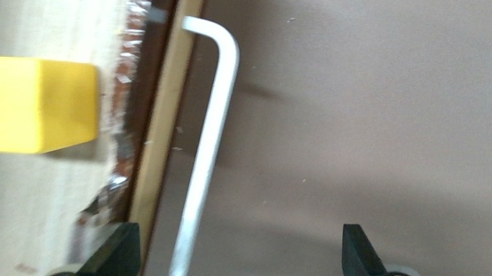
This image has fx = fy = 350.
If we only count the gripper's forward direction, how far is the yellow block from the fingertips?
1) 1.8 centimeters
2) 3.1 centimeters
1
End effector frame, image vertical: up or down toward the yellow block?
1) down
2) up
2
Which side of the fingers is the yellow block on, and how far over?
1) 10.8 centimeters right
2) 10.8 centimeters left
2
